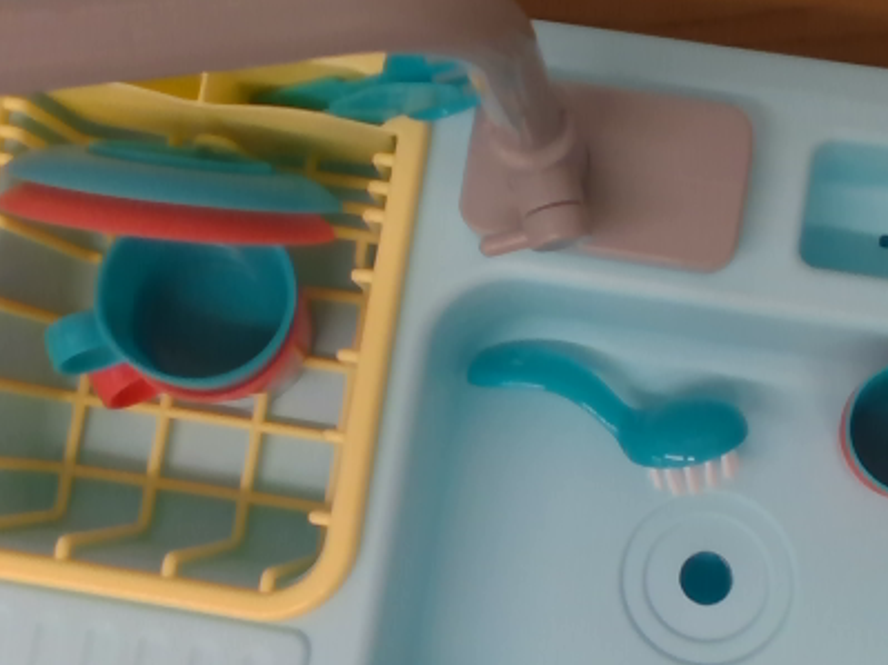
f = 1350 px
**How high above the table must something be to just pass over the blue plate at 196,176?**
15.5 centimeters.

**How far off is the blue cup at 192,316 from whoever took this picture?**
45.4 centimeters.

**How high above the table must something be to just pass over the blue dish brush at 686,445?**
7.5 centimeters.

